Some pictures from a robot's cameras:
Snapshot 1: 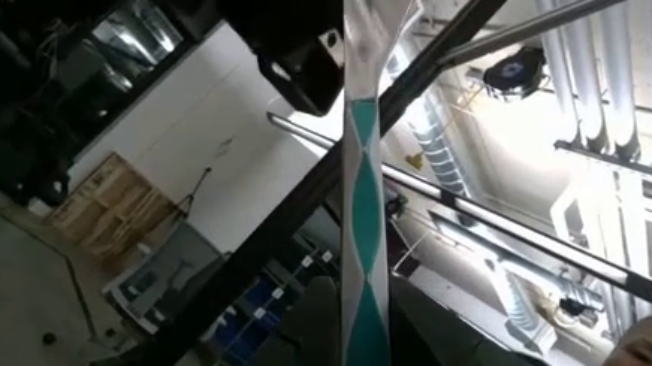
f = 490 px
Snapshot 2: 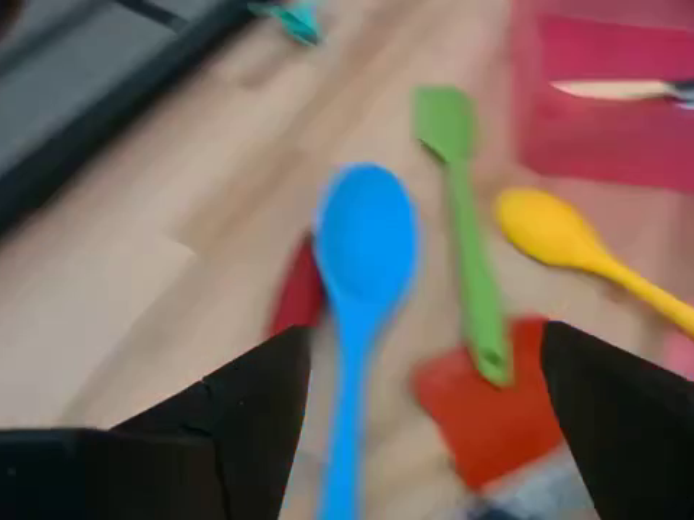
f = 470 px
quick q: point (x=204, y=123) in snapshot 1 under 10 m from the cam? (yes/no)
Yes.

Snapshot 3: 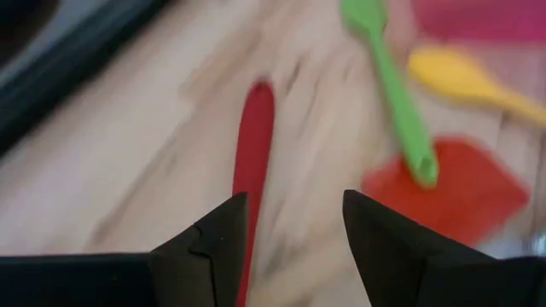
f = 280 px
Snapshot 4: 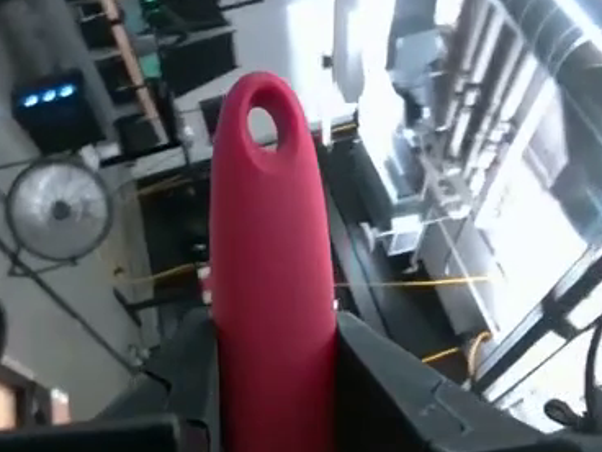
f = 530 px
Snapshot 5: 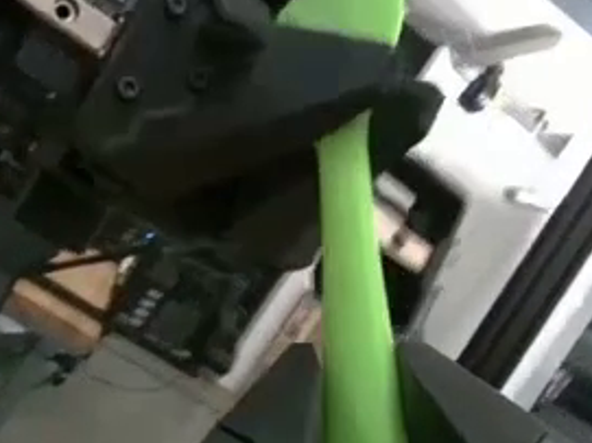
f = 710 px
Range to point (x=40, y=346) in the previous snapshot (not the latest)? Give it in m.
2.78 m.

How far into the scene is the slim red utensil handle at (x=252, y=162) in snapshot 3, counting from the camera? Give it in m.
0.18 m.

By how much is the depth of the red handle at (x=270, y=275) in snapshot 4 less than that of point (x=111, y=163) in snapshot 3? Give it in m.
0.09 m.

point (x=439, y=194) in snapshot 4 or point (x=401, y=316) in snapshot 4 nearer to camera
Point (x=439, y=194) in snapshot 4.

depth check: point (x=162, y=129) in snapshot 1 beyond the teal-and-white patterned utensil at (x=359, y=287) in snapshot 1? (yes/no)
Yes.

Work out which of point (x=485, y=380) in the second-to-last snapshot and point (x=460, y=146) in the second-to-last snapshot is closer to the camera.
Point (x=485, y=380) in the second-to-last snapshot.

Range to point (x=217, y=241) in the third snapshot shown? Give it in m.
0.07 m.

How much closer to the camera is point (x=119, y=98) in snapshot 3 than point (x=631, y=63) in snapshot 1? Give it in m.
1.63 m.

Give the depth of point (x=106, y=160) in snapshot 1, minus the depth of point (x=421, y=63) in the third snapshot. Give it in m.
4.55 m.

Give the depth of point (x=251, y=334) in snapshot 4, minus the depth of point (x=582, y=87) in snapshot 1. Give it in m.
-1.95 m.

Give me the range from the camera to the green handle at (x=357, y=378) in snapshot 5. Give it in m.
0.10 m.

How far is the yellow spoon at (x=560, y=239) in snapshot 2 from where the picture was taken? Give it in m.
0.25 m.

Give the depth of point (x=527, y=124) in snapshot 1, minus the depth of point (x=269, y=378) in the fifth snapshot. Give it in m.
3.04 m.

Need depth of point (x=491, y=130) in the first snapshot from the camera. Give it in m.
3.48 m.

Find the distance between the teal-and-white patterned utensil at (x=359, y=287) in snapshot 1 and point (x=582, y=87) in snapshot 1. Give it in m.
2.27 m.

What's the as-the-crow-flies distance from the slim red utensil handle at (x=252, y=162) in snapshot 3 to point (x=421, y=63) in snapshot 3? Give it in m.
0.16 m.

